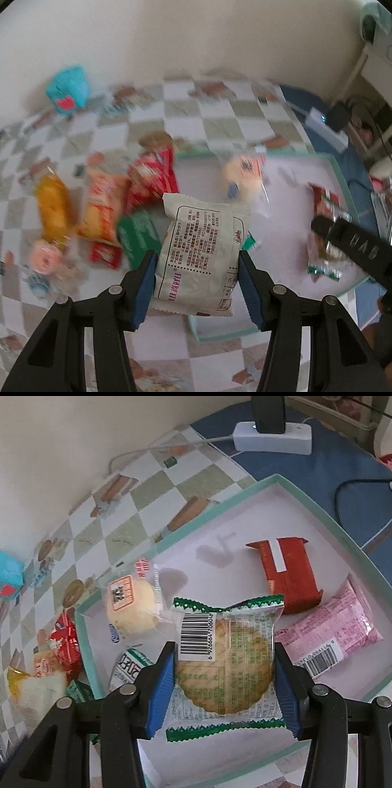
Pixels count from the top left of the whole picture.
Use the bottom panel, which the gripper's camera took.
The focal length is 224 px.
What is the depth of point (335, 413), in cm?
27.5
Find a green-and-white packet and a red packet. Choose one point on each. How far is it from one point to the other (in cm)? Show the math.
Green-and-white packet: at (128, 664), depth ~ 18.9 cm
Red packet: at (290, 579), depth ~ 18.0 cm
Difference across the image ~ 16.4 cm
Depth difference = 18.9 - 18.0 = 0.9 cm
Total distance = sqrt(difference across the image**2 + depth difference**2) = sqrt(16.4**2 + 0.9**2) = 16.4 cm
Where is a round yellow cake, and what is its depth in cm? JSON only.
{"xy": [132, 605], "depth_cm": 18.4}
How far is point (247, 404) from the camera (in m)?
0.35
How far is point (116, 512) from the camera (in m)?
0.31
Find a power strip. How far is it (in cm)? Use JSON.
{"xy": [272, 436], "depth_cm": 25.1}
